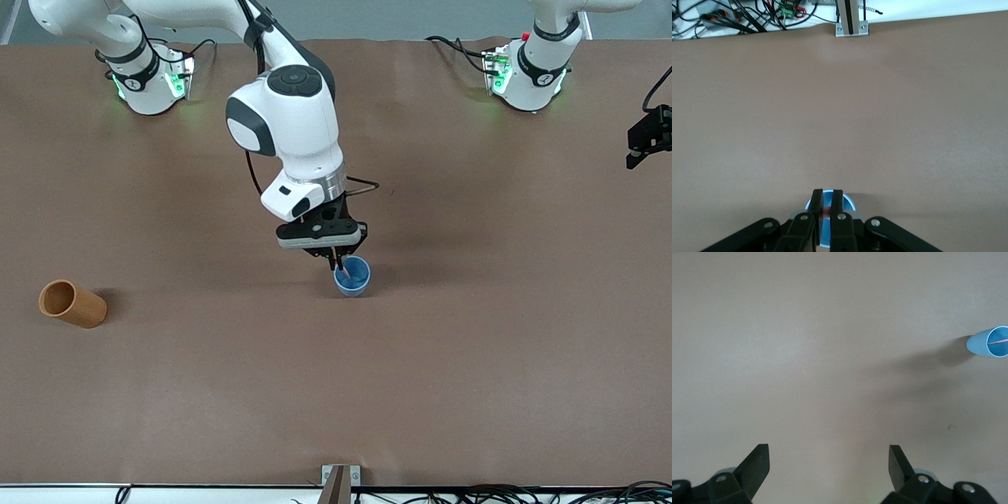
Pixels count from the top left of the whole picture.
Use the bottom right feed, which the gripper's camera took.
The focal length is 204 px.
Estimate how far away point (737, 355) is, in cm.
61.3
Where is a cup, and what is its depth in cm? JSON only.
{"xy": [982, 344], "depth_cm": 53.3}
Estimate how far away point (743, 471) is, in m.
0.12
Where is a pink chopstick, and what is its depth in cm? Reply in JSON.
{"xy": [998, 342], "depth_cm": 55.8}
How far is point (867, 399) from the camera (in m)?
0.63
